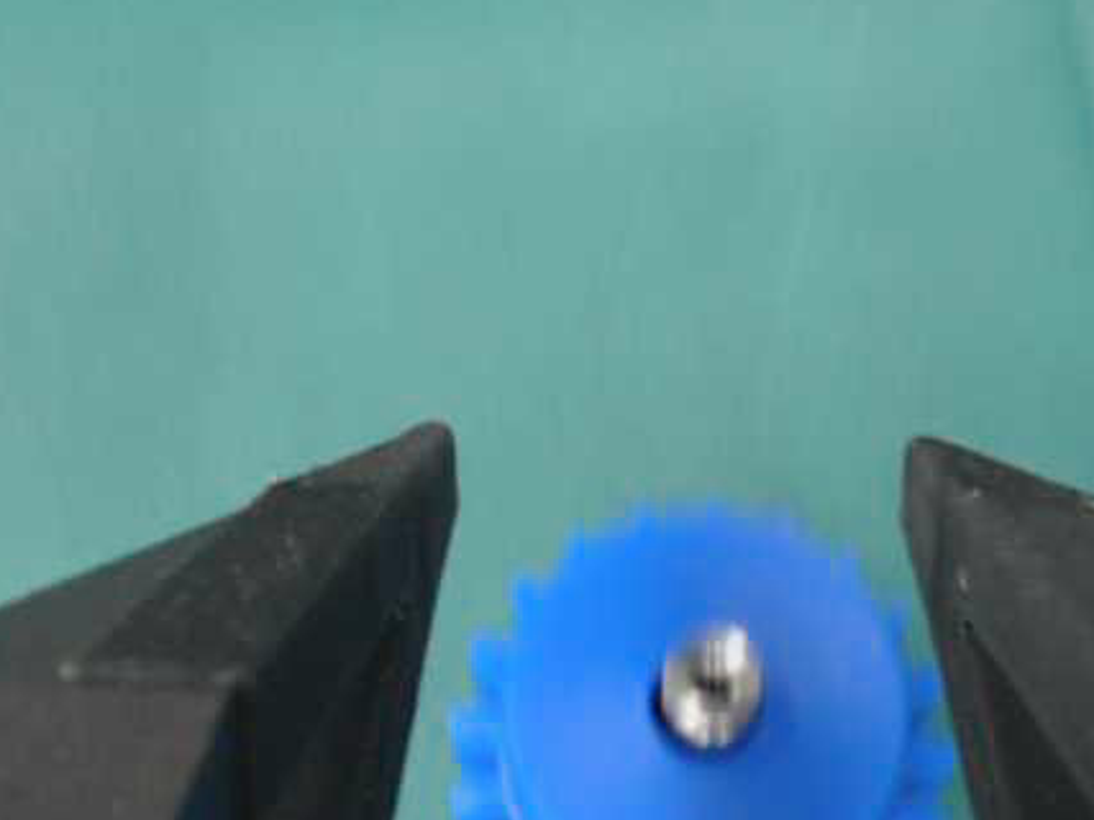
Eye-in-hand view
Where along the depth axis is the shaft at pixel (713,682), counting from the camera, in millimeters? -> 196 mm.
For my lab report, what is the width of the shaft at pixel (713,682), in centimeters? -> 1.2 cm.
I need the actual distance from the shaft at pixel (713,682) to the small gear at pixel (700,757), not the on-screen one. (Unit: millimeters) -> 9 mm.
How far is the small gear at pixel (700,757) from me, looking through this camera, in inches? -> 7.7 in.
